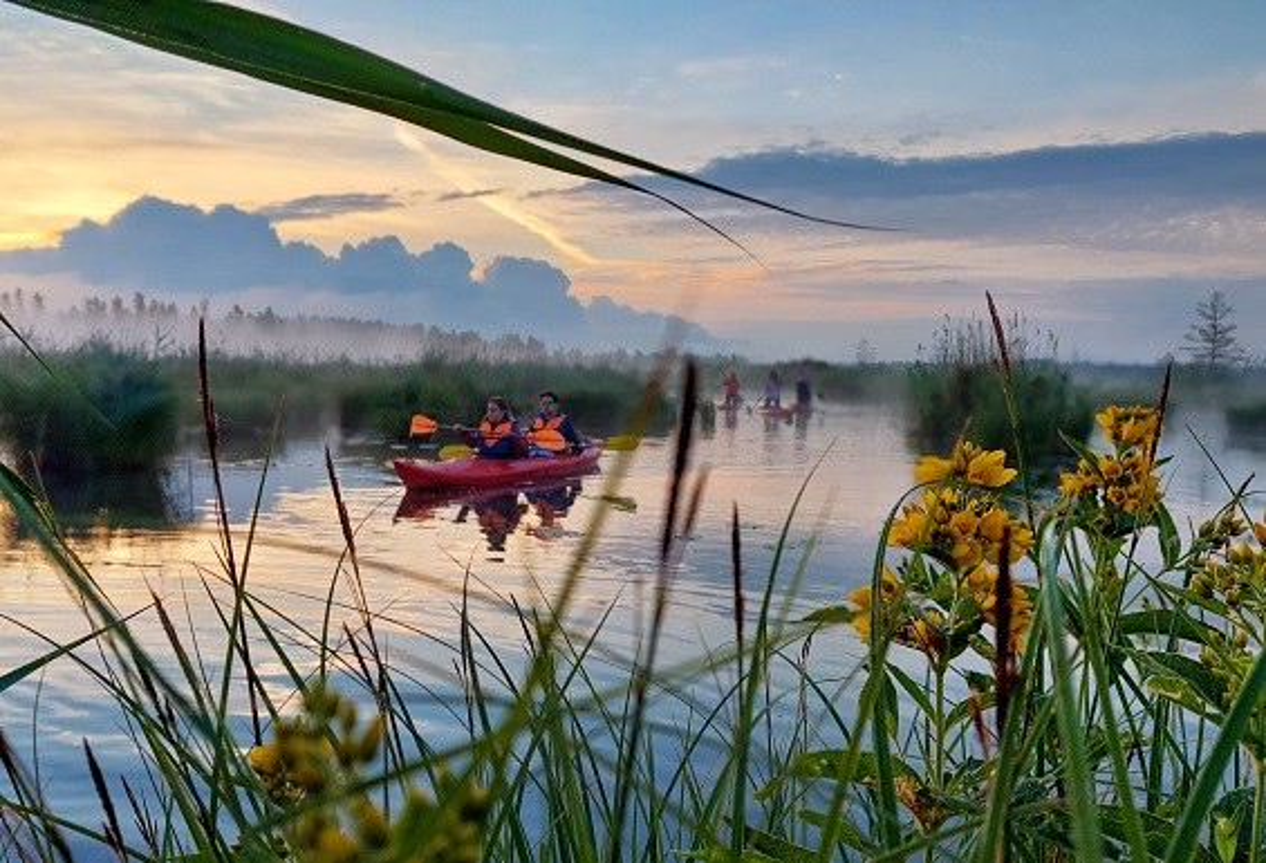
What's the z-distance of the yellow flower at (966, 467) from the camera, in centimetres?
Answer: I'd say 96.2 centimetres.
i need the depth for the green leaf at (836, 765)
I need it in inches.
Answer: Close to 33.9 inches.
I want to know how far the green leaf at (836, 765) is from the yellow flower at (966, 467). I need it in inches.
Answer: They're about 6.2 inches apart.
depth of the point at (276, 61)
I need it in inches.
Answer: 22.9 inches from the camera.
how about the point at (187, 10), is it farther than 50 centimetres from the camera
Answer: yes
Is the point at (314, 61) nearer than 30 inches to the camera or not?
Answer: yes
